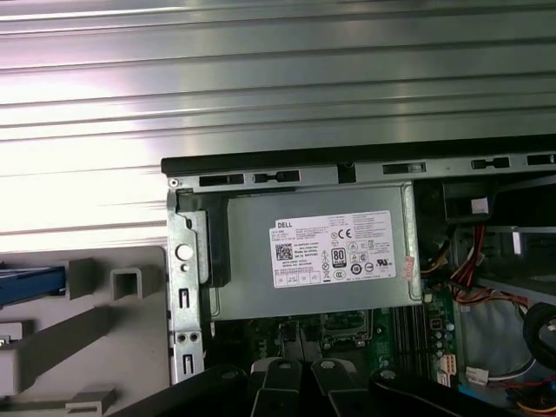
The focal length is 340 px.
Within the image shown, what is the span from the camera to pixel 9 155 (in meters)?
0.37

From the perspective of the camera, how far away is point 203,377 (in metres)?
0.10

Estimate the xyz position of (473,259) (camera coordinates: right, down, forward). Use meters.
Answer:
(0.182, 0.043, 0.318)

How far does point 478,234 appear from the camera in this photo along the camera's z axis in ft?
1.05

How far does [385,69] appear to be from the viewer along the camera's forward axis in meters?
0.39

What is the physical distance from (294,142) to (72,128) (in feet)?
0.81

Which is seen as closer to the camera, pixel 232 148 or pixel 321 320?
pixel 321 320

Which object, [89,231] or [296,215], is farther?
[89,231]

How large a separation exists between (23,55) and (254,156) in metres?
0.35

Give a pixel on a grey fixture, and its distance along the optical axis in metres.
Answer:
(95,339), 0.342 metres

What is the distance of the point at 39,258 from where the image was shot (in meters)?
0.36

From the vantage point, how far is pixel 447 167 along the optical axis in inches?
8.30

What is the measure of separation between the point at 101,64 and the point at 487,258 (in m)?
0.47

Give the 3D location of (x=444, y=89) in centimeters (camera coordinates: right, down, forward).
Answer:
(18.8, -13.9, 38.5)

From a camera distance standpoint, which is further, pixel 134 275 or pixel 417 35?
pixel 417 35

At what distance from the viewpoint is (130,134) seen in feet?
1.24

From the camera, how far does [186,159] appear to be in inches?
8.11

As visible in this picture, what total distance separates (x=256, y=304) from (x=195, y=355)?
46 mm

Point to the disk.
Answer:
[29,287]
